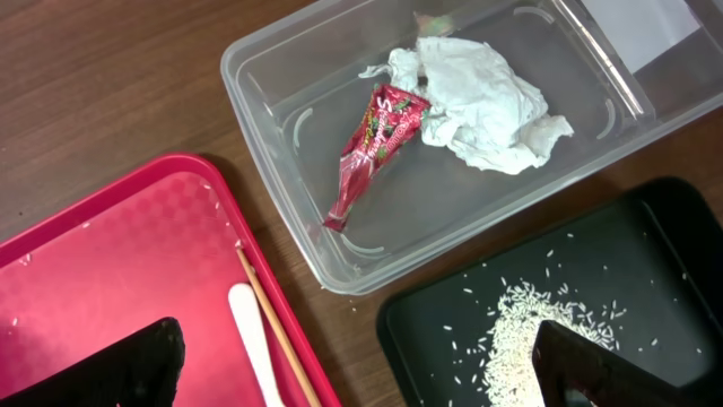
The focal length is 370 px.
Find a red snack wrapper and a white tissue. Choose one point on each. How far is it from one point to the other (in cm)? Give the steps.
Red snack wrapper: at (398, 107), depth ≈ 31.6 cm
White tissue: at (488, 120), depth ≈ 27.4 cm
Gap across the image ≈ 6.6 cm
Depth gap = 31.6 − 27.4 = 4.2 cm
Straight-line distance = √(gap across the image² + depth gap²) = √(6.6² + 4.2²) = 7.8 cm
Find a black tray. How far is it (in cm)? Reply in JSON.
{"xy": [646, 241], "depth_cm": 31.1}
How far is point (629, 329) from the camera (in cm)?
29.8
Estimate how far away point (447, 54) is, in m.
0.287
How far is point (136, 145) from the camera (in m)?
0.349
